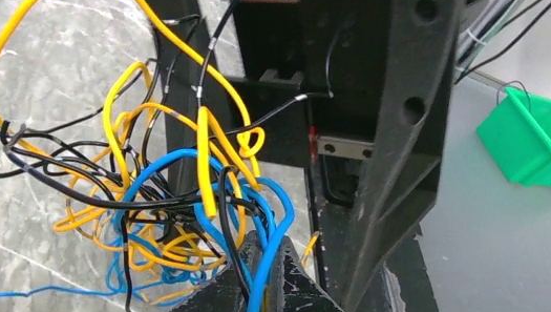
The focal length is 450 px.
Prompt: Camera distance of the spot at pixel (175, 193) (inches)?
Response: About 7.3 in.

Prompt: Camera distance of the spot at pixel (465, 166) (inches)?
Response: About 23.5 in.

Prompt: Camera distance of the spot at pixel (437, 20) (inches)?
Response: About 5.8 in.

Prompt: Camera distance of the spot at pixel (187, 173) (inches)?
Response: About 7.4 in.

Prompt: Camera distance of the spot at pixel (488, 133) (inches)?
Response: About 26.0 in.

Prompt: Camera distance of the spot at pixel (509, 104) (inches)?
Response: About 25.1 in.

